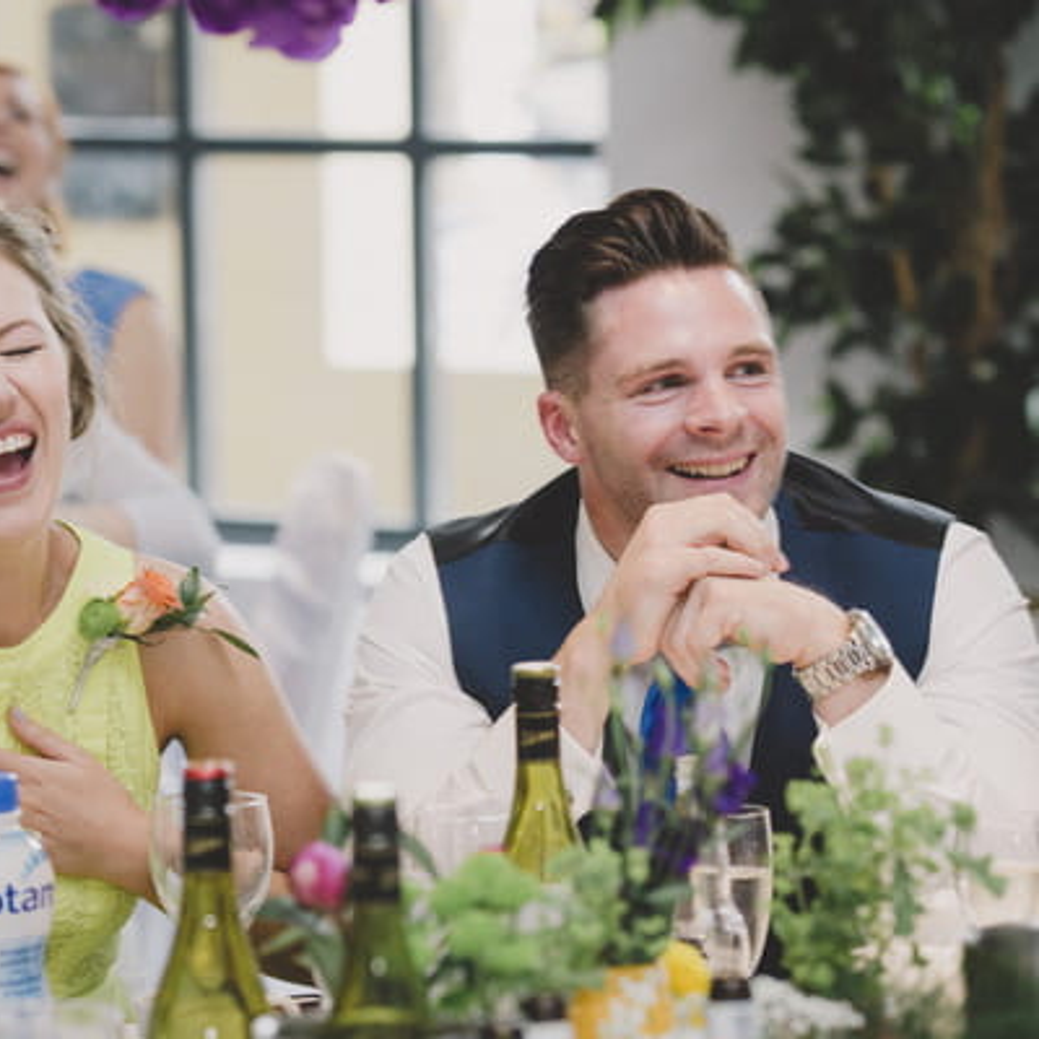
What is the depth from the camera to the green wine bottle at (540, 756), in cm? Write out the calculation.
Edge pixels: (549, 662), (538, 876)
Actual size across the line of sight ≈ 15.7 cm
Apparent size = √((549 − 538)² + (876 − 662)²) = 214 px
Focal length ≈ 4230 px
Depth = focal length × actual size ÷ apparent size = 4230 × 15.7 ÷ 214 = 310.3 cm
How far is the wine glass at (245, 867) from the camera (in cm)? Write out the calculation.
Edge pixels: (244, 791), (244, 927)
Actual size across the line of sight ≈ 9.5 cm
Apparent size = 927 − 791 = 136 px
Depth = focal length × actual size ÷ apparent size = 4230 × 9.5 ÷ 136 = 295.5 cm
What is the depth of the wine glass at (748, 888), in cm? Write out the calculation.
Edge pixels: (739, 808), (707, 957)
Actual size across the line of sight ≈ 11.0 cm
Apparent size = √((739 − 707)² + (957 − 808)²) = 152 px
Depth = focal length × actual size ÷ apparent size = 4230 × 11.0 ÷ 152 = 306.1 cm
